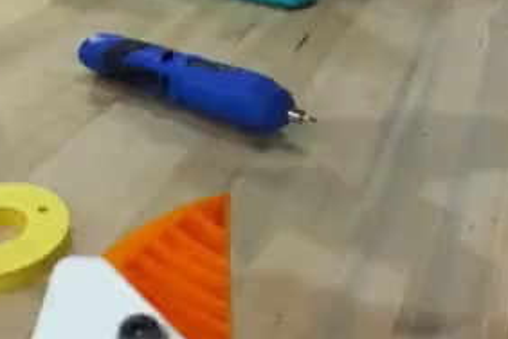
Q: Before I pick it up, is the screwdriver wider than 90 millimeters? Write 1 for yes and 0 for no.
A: 0
